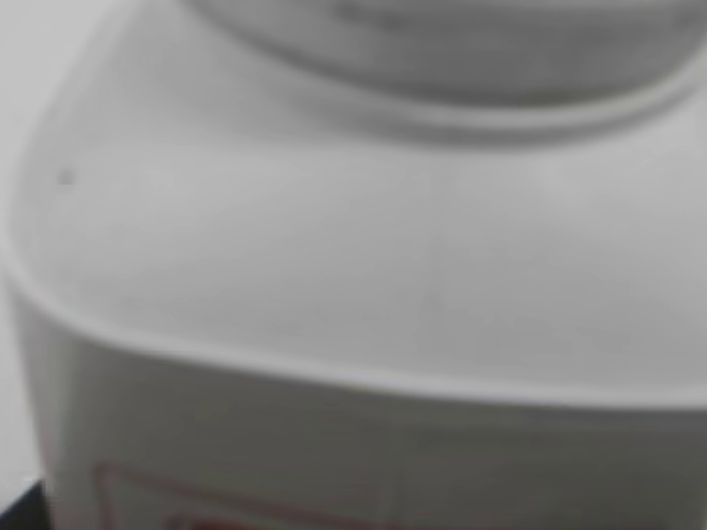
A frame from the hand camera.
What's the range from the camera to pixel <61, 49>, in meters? 0.310 m
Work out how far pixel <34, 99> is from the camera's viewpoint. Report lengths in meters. 0.282 m
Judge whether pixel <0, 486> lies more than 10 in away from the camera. no
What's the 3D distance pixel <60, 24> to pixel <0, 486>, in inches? 8.6 in
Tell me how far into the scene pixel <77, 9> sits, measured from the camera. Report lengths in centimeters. 33.7 cm
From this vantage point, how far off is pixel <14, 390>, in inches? 7.3 in
